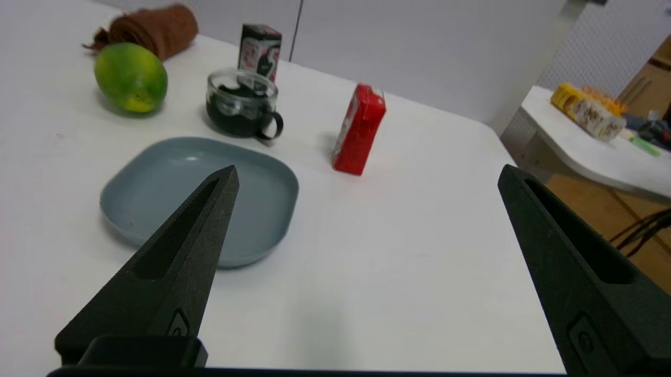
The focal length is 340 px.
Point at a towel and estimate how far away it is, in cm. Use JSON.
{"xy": [152, 28], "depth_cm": 42.7}
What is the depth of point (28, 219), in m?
0.231
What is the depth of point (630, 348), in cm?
6.2
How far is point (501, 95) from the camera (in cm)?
63.3
